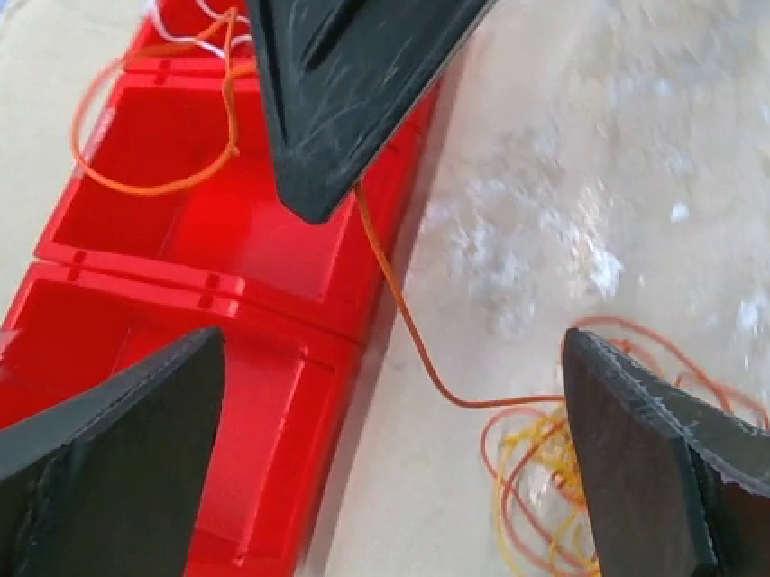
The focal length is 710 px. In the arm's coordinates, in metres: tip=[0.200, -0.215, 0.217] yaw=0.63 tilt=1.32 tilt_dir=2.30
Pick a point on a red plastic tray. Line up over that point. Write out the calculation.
Red plastic tray: at (80, 327)
Going straight down, the gripper lands at: (568, 468)
Offset right in the image: about -0.260 m
Offset up in the image: about 0.081 m
Image right, in the arm's axes = (cos(yaw), sin(yaw)) = (cos(0.63), sin(0.63)) = (0.808, 0.589)
Image up, in the arm's axes = (-sin(yaw), cos(yaw)) = (-0.589, 0.808)
Move = offset right * image right + offset up * image up = -0.260 * (0.808, 0.589) + 0.081 * (-0.589, 0.808) = (-0.258, -0.088) m
Target = tip + move = (0.200, -0.215) + (-0.258, -0.088) = (-0.058, -0.303) m
Distance to move = sqrt((-0.258)^2 + (-0.088)^2) = 0.273 m
Lined up already (within 0.02 m)? 0.273 >= 0.02, so no
